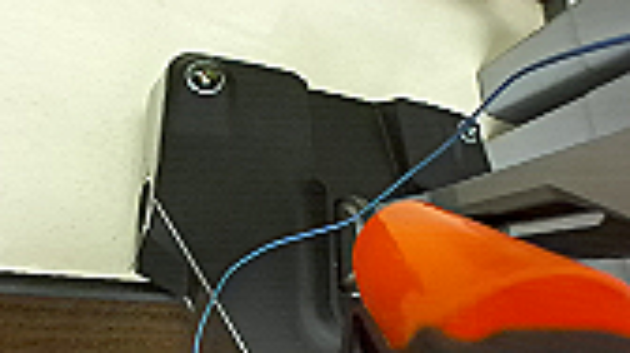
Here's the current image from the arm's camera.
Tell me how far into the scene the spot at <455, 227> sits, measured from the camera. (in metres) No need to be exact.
0.13 metres.
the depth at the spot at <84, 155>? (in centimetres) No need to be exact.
62 centimetres.
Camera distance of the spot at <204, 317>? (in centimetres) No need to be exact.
38 centimetres.
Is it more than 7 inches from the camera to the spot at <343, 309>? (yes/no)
Yes.
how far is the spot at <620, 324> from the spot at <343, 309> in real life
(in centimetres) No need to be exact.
37 centimetres.
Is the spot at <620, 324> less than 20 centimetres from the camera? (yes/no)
Yes.
